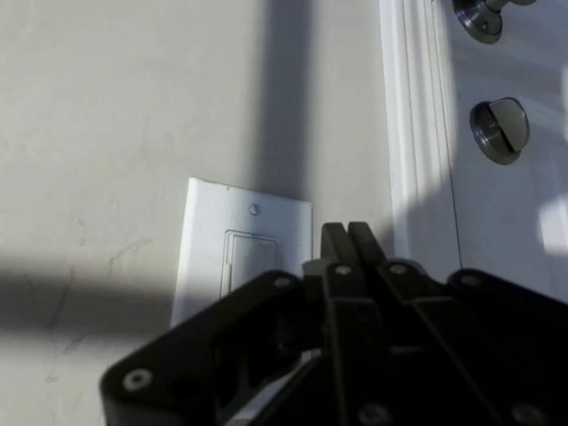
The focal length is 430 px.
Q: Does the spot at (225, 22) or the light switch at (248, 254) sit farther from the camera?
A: The spot at (225, 22)
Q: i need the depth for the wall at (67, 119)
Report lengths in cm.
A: 23.3 cm
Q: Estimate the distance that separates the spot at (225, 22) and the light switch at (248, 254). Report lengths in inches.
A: 6.4 in
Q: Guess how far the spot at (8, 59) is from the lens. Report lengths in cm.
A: 22.8 cm
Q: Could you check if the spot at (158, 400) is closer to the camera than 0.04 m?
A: No
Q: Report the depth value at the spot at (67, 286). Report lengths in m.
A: 0.210 m
